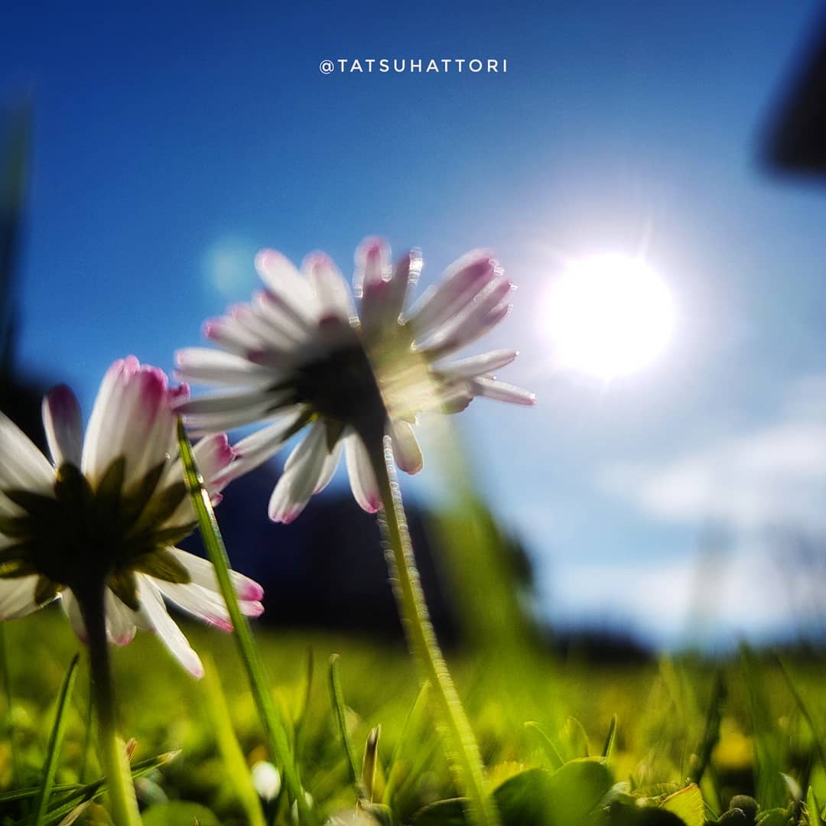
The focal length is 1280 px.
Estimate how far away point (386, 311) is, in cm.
8.2
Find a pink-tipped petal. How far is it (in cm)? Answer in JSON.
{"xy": [167, 627], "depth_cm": 8.5}
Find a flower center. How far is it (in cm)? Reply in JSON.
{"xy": [343, 385], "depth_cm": 8.3}
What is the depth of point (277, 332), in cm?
8.2
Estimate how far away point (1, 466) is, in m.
0.08
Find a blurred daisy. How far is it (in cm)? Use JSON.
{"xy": [345, 365], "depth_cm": 8.3}
